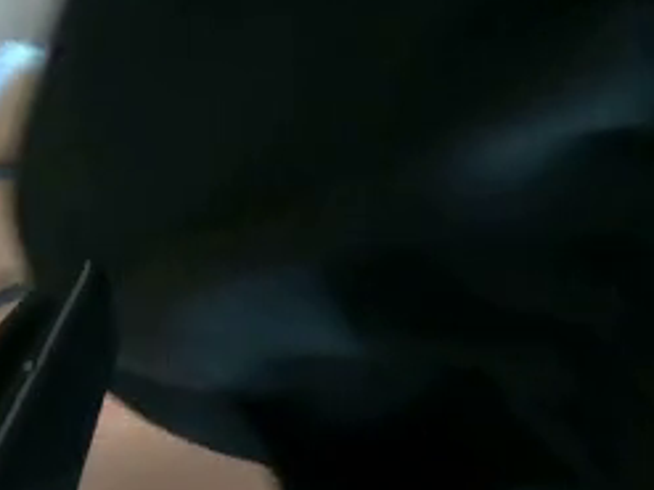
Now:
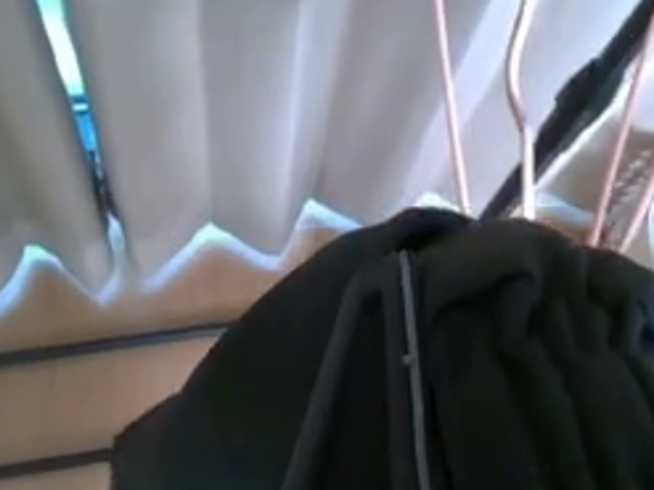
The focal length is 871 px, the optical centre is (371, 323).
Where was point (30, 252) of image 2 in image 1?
out of view
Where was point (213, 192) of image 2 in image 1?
out of view
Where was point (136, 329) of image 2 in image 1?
out of view
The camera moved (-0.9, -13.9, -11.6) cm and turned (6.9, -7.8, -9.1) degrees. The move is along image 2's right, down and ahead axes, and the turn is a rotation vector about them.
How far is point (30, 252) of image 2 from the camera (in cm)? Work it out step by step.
In image 1: out of view, so can't triangulate
Estimated depth ≈ 135.1 cm
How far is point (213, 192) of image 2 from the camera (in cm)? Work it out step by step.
In image 1: out of view, so can't triangulate
Estimated depth ≈ 124.3 cm
